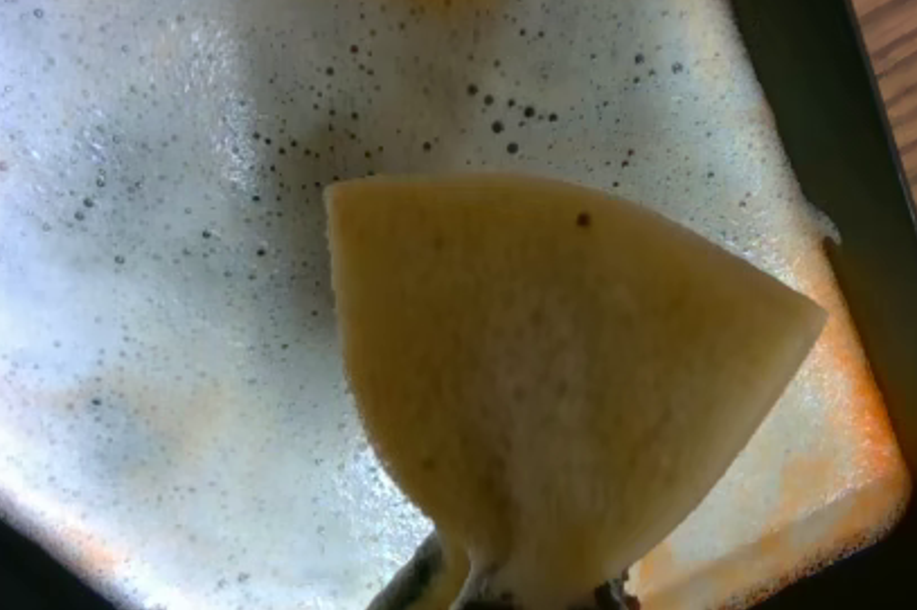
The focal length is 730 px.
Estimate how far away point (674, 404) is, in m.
0.086
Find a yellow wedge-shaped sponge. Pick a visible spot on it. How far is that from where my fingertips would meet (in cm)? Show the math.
Where the fingertips would meet: at (537, 582), depth ≈ 9.5 cm
Yellow wedge-shaped sponge: at (557, 363), depth ≈ 8.5 cm
Ahead = object depth − fingertip depth = 8.5 − 9.5 = -1.0 cm
Right of the fingertips ≈ 0.2 cm
Down from the fingertips ≈ -2.9 cm
Total distance = √(ahead² + right² + down²) = √((-1.0)² + 0.2² + (-2.9)²) = 3.1 cm
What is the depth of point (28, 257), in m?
0.130
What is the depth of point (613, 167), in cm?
14.0
